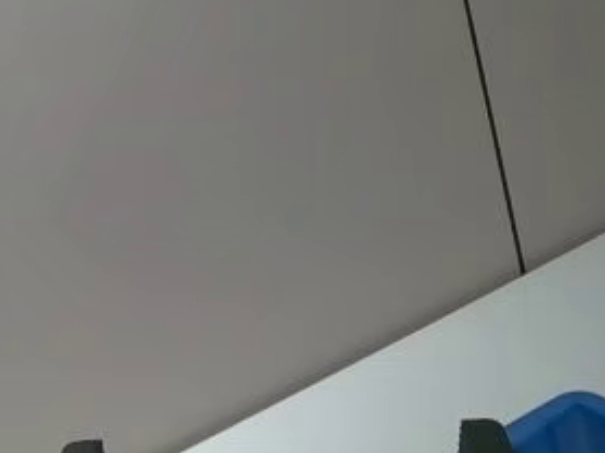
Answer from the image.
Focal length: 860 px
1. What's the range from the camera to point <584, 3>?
It's about 66.7 cm away.
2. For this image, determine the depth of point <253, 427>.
Approximately 59.2 cm.
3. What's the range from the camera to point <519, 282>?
I'd estimate 68.9 cm.
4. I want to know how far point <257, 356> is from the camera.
I'd estimate 60.5 cm.
